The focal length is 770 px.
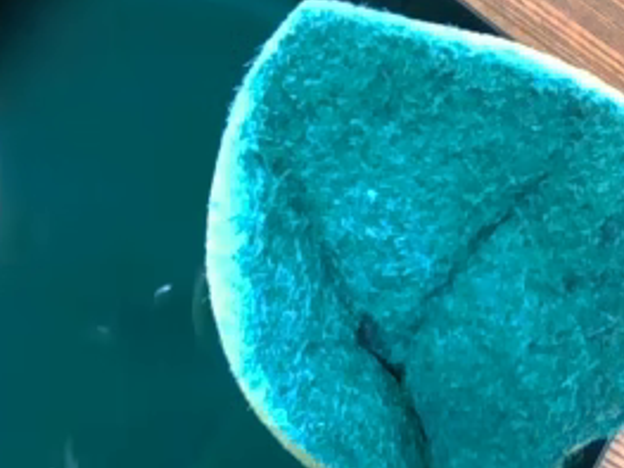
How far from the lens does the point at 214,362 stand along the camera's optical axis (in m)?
0.203

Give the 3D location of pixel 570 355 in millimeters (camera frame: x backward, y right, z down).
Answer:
(-79, 28, 13)

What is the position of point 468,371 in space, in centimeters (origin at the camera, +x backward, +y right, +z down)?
(-8.3, 1.7, 1.5)

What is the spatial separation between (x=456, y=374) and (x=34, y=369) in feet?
0.461

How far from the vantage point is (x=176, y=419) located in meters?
0.200

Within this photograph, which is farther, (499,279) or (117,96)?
(117,96)

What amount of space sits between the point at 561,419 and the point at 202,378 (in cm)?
13.6

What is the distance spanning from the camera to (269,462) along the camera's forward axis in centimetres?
20.2

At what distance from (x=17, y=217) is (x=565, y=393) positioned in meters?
0.157

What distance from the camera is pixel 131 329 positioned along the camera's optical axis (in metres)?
0.201

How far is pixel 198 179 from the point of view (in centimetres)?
20.8

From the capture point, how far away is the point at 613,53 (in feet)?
0.763

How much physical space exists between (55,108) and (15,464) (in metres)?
0.085

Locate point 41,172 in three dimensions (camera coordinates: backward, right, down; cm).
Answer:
(-20.3, -6.4, -1.5)

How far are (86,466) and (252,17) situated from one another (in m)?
0.121

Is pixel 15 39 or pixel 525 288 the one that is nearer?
pixel 525 288

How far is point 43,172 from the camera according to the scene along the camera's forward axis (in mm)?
203

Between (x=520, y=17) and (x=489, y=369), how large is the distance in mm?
174

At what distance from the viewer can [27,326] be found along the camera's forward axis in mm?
198

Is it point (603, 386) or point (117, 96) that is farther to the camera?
point (117, 96)

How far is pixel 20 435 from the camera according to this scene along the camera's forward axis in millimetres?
195
